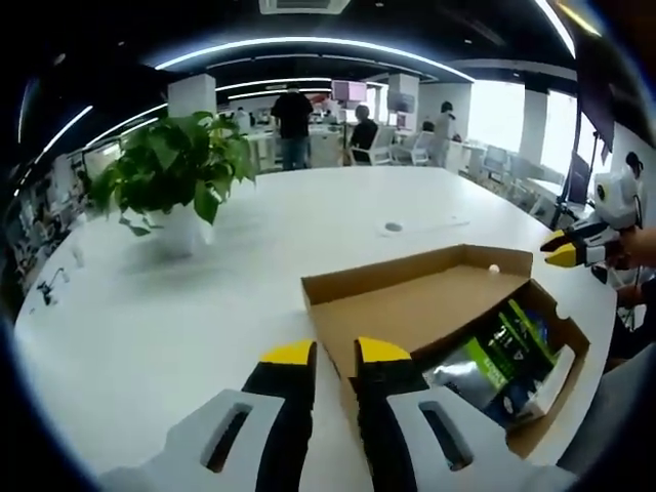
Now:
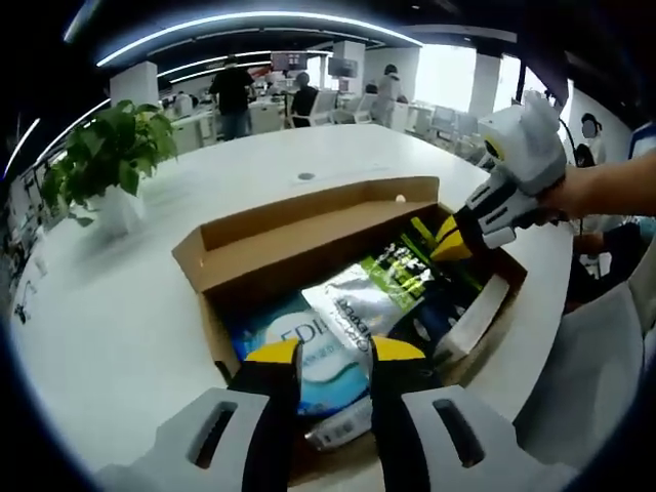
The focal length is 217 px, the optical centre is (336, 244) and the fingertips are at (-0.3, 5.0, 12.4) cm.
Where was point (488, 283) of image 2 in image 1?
[560, 356]
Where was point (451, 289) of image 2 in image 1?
[532, 365]
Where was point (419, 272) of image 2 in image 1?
[512, 351]
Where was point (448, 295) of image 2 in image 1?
[530, 371]
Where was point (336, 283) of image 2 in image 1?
[445, 367]
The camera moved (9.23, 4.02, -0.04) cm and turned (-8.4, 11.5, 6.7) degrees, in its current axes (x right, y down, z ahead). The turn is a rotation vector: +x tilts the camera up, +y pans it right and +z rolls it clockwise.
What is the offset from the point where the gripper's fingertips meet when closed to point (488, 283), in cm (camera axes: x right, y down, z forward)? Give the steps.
Same point in image 1: (560, 356)
Lens distortion: too large to triangulate
Depth by eye ≈ 19.3 cm
Right of the camera ≈ 16.7 cm
Down from the camera ≈ 4.3 cm
From the fingertips = (right, down, depth) − fingertips = (16.7, 4.3, 19.3) − (-0.3, 5.0, 12.4) = (17.0, -0.7, 6.9) cm
Between the fingers? no
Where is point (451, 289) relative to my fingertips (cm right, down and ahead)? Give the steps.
Same point in image 1: (532, 365)
Lens distortion: too large to triangulate
Depth by eye ≈ 20.0 cm
Right of the camera ≈ 12.0 cm
Down from the camera ≈ 4.7 cm
From the fingertips = (right, down, depth) − fingertips = (12.0, 4.7, 20.0) − (-0.3, 5.0, 12.4) = (12.3, -0.3, 7.6) cm
Between the fingers? no
